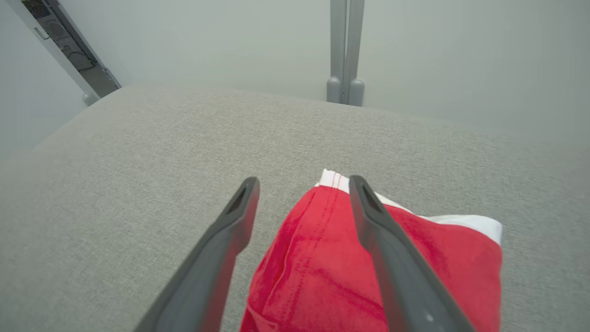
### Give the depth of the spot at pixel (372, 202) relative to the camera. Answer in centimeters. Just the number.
9.1

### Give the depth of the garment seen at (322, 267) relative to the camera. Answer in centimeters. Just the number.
14.5

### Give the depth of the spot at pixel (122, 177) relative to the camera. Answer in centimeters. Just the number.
29.2

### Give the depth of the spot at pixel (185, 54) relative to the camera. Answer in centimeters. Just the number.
76.0

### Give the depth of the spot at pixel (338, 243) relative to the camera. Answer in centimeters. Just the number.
15.4

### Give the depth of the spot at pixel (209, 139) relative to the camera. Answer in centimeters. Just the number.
32.2

